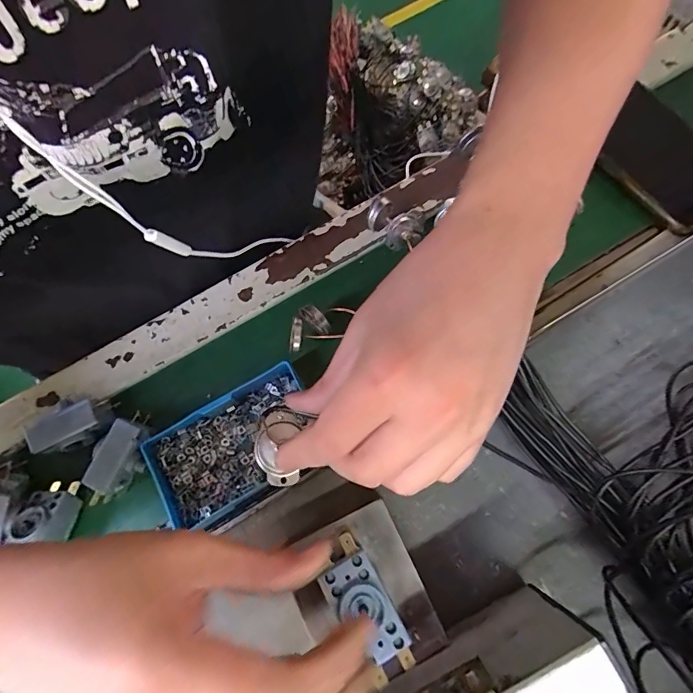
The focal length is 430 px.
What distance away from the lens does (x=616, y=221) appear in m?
0.353

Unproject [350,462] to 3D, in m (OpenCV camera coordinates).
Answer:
(0.002, 0.050, 0.183)

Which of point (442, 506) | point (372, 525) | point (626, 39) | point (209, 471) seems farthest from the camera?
point (209, 471)

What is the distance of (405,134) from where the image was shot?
0.747 meters

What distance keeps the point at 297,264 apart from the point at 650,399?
10.41 inches

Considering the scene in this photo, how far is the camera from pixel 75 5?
0.163 metres

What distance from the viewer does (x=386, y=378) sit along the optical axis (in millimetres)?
163

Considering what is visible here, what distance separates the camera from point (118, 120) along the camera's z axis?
0.202m

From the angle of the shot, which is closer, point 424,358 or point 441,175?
point 424,358

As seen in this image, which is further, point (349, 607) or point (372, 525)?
point (372, 525)

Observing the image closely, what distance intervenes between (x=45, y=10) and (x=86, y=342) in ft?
0.765

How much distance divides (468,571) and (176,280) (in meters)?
0.280

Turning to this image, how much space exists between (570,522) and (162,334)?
0.310 metres

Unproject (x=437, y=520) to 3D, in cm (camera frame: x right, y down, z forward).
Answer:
(5.6, 10.7, 26.2)

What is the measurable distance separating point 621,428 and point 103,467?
0.339 m

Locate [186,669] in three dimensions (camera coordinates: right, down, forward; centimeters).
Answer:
(-5.1, 10.4, 13.7)

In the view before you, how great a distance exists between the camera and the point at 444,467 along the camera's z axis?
179mm

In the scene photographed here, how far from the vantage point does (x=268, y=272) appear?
340 mm

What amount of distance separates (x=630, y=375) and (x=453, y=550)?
162 mm

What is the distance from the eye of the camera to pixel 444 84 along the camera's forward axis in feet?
2.217

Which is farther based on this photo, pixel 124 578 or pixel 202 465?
pixel 202 465

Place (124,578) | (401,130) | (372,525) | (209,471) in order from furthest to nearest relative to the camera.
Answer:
1. (401,130)
2. (209,471)
3. (372,525)
4. (124,578)

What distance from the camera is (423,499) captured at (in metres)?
0.265
